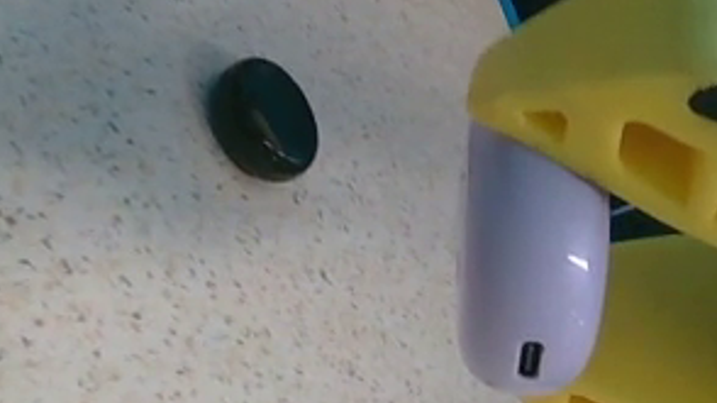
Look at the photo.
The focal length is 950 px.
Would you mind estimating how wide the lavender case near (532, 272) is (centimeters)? 2.0 cm
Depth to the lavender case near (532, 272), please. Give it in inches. 5.0 in
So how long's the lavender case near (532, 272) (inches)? 1.4 in
